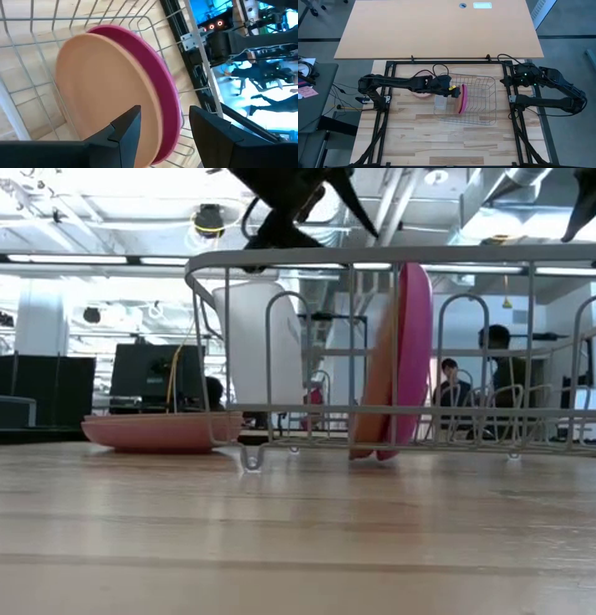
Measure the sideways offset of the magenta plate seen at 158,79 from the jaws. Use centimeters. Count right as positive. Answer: -0.2
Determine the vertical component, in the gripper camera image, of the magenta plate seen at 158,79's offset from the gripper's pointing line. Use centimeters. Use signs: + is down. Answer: -0.9
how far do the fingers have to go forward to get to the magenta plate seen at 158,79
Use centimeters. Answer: 4.8
